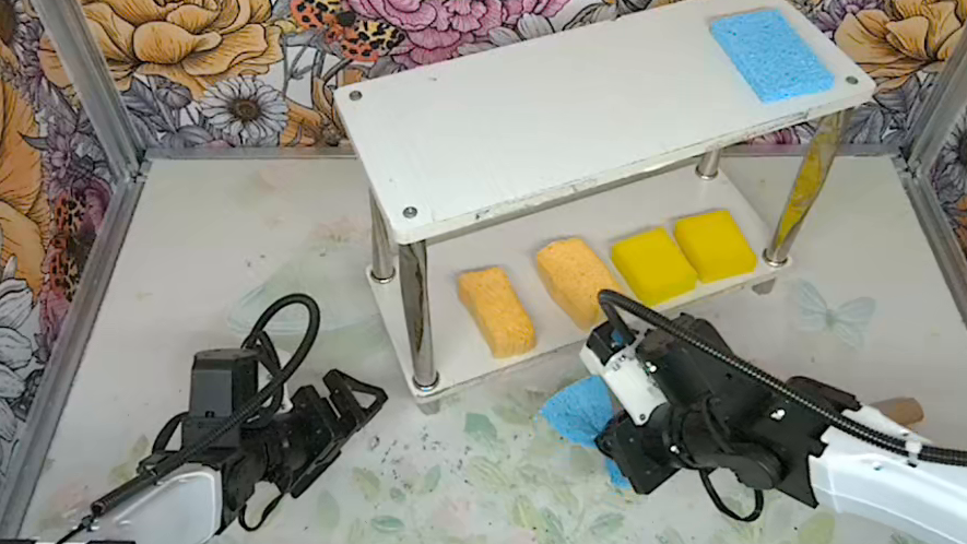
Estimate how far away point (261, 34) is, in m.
1.13
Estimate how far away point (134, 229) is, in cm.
115.7
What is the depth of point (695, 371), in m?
0.65
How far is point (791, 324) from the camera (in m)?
1.05
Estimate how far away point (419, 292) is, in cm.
77.7
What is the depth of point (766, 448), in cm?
59.3
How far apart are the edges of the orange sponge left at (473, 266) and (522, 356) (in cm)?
12.3
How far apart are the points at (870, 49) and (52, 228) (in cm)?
113.0
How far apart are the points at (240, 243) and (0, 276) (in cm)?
28.7
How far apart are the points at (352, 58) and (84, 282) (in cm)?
48.8
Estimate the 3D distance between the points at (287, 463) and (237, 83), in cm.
61.4
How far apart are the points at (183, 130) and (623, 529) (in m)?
0.86
